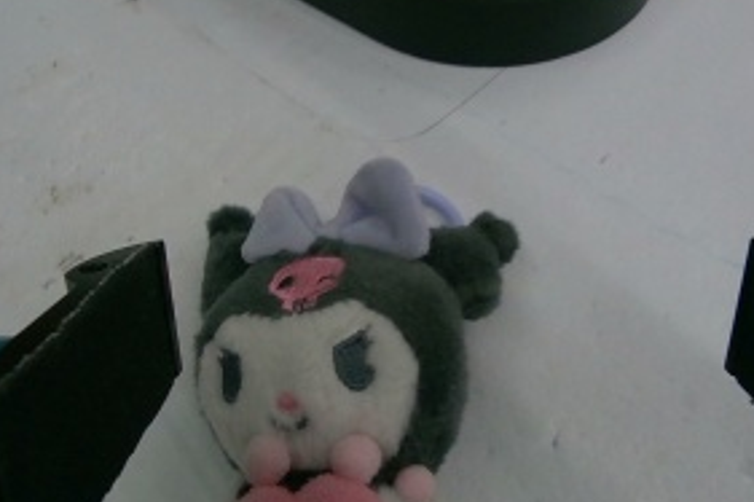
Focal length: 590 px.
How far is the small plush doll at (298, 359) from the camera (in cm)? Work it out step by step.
Physical size ≈ 5.9 cm
Opposite edges: (199, 359), (465, 359)
Size in pixels = 465 − 199 = 266 px
Depth = focal length × physical size / size in pixels = 590 × 5.9 / 266 = 13.1 cm
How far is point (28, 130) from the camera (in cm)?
23.4
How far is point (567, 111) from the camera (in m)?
0.216
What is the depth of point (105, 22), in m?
0.267
